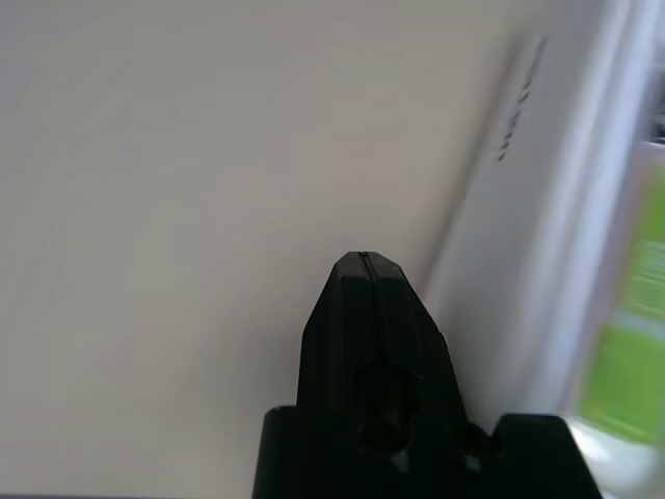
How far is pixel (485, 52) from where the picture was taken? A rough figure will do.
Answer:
~8 inches
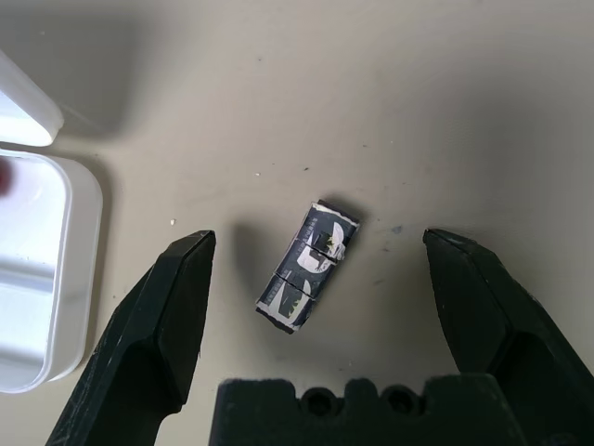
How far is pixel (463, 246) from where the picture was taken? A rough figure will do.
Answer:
~4 inches
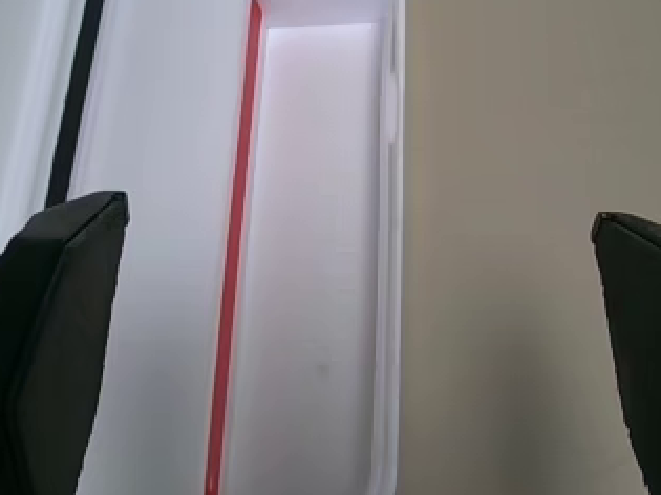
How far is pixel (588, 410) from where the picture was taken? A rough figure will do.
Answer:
~7 inches
